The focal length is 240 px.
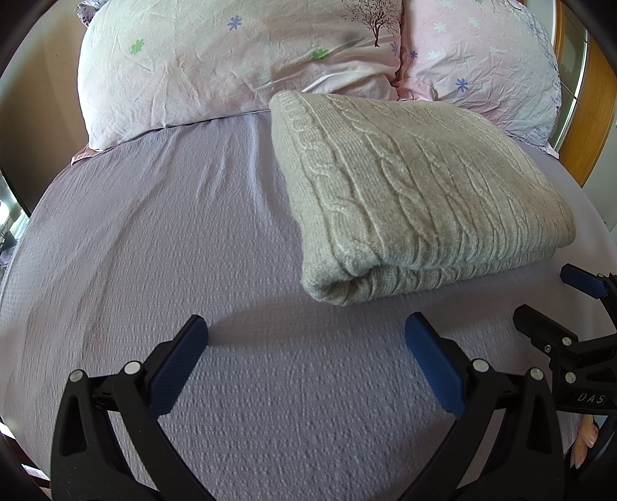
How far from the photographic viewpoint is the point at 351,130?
0.109 meters

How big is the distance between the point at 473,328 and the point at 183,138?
0.330 metres

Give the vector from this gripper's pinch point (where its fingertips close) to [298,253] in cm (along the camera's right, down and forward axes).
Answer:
(-0.5, -3.5, 0.8)

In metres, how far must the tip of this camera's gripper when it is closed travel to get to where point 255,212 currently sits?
0.076

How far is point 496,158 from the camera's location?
0.402 feet

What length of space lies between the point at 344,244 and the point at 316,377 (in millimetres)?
63

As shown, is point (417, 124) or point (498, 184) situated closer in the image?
point (498, 184)

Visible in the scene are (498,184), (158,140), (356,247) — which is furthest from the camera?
(158,140)

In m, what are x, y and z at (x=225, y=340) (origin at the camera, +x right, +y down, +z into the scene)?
(-0.041, 0.044, 0.108)

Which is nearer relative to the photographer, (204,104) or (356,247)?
(356,247)

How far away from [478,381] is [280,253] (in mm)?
118

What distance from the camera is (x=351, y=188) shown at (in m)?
0.089

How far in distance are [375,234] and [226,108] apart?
0.924 ft

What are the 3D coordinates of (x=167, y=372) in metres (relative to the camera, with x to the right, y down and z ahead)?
(-0.051, 0.044, 0.068)

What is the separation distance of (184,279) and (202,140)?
0.176m

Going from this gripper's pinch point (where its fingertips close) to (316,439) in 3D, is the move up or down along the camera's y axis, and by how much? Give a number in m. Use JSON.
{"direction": "down", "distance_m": 0.048}

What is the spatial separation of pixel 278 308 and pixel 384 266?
0.056 metres

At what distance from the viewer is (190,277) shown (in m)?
0.128

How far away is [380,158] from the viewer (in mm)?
95

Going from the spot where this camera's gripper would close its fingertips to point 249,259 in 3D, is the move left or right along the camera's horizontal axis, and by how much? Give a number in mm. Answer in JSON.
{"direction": "left", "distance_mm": 34}

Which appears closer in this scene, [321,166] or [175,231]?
[321,166]

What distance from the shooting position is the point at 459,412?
0.051 metres

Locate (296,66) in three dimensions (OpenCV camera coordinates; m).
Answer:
(-0.015, -0.232, 0.230)

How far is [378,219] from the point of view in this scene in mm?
82

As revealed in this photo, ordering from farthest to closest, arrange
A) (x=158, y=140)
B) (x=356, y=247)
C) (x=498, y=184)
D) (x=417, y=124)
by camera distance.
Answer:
1. (x=158, y=140)
2. (x=417, y=124)
3. (x=498, y=184)
4. (x=356, y=247)

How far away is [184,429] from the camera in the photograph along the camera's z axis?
0.258ft

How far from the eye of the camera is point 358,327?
0.373 ft
